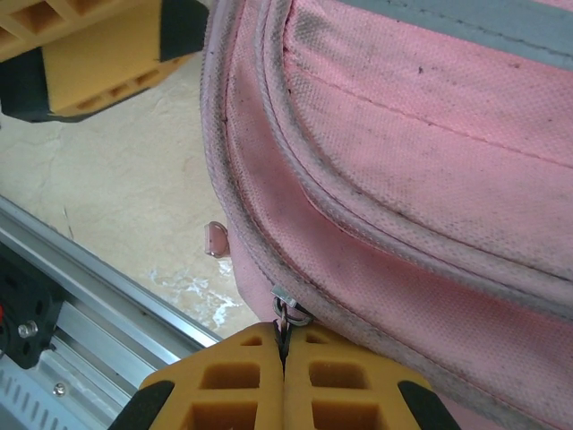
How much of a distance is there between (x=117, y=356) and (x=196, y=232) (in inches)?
4.38

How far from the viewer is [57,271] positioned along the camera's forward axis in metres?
0.261

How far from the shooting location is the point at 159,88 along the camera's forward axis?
22.5cm

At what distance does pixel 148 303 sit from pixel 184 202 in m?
0.074

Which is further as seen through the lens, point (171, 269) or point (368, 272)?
point (171, 269)

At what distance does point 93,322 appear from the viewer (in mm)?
251

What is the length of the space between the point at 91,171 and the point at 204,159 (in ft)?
0.313

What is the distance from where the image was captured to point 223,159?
0.088 metres

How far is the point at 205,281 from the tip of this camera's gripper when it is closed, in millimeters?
133

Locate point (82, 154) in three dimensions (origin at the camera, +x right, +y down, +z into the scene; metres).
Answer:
(-0.149, -0.043, 0.251)

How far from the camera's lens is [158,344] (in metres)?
0.231

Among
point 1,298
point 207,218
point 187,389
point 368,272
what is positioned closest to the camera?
point 187,389

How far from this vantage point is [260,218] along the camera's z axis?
86 millimetres

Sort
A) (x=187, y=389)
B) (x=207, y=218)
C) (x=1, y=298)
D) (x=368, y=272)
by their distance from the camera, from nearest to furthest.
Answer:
1. (x=187, y=389)
2. (x=368, y=272)
3. (x=207, y=218)
4. (x=1, y=298)

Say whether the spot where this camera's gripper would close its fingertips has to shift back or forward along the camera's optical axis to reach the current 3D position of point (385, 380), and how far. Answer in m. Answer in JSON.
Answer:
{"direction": "back", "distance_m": 0.030}

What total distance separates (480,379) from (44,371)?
0.313 meters

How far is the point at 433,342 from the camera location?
0.246 feet

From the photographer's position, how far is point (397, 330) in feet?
0.251

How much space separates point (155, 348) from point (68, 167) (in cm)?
14.7

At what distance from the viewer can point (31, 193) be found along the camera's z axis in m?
0.272

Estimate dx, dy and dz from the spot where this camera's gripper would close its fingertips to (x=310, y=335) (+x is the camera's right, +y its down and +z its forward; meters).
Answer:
(0.004, -0.007, -0.011)

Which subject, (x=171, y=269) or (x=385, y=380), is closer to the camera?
(x=385, y=380)

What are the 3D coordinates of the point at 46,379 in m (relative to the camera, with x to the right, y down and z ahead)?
(-0.186, 0.127, 0.267)

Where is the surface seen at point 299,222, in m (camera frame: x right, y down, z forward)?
(0.003, 0.002, 0.086)

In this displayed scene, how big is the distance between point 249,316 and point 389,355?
14.1 centimetres

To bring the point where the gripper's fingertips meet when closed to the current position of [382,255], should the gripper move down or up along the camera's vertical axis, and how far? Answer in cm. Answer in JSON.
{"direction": "up", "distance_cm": 2.6}
